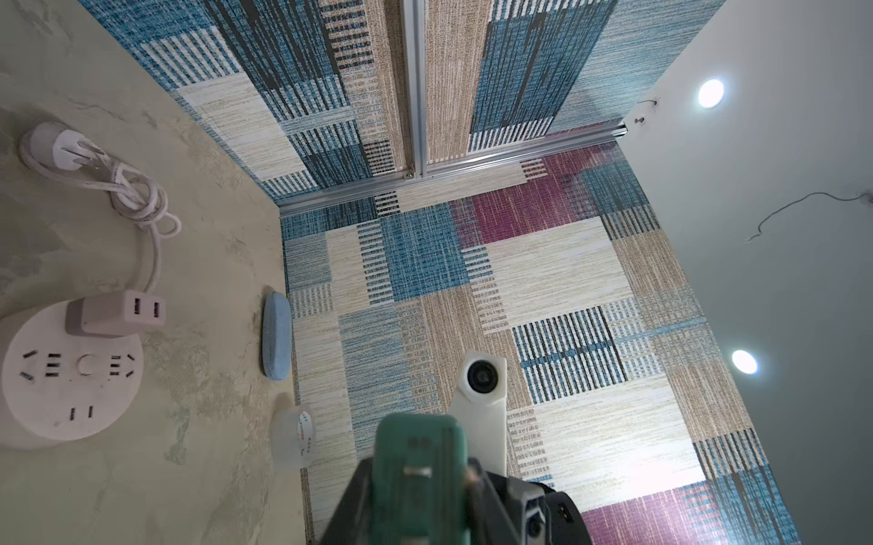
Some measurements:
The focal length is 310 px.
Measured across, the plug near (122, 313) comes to 0.036 m.
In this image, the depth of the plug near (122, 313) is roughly 0.234 m.
